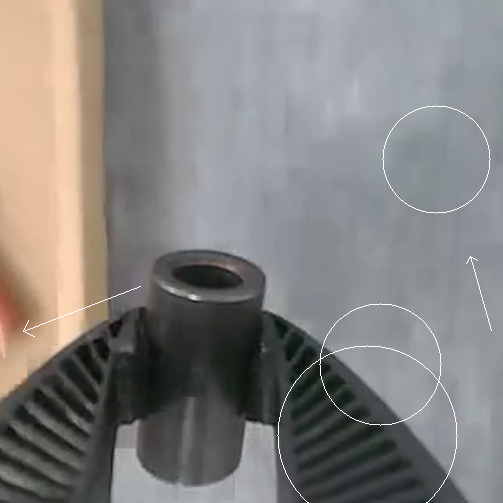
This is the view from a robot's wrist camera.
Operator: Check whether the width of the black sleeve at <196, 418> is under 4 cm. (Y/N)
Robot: Y
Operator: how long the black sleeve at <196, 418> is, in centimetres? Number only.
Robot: 4.0
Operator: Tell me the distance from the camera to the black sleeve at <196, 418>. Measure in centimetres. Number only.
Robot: 12.0
